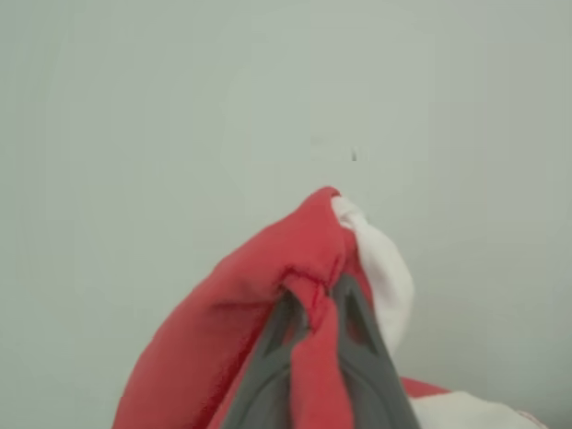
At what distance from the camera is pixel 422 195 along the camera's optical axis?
0.44 metres

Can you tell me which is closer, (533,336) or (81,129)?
(81,129)

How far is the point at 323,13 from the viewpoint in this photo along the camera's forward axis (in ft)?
1.29

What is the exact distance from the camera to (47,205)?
0.39m

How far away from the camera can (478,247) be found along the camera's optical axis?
46.2cm

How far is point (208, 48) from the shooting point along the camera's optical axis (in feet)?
1.27

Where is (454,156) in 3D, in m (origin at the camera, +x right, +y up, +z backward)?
(0.164, 0.056, -0.437)

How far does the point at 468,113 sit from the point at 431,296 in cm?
18.7

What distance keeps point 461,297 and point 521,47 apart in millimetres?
252

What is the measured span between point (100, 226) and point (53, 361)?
0.14 m

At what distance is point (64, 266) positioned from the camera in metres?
0.41

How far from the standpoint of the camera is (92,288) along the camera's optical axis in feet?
1.35

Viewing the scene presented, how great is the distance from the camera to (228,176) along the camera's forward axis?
0.41 meters

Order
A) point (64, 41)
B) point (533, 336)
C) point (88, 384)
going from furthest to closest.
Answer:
point (533, 336) > point (88, 384) > point (64, 41)

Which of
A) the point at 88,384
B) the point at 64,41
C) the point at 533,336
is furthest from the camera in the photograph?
the point at 533,336

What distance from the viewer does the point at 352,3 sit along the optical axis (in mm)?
394

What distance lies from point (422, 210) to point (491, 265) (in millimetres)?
108

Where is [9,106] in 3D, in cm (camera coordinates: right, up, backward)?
(-21.8, 8.5, -37.4)

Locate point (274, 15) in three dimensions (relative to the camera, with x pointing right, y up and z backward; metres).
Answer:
(-0.009, 0.161, -0.387)

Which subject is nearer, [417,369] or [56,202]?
[56,202]

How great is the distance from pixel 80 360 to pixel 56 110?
0.23 meters

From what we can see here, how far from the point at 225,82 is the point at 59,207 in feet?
0.58

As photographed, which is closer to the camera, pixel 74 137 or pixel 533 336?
pixel 74 137
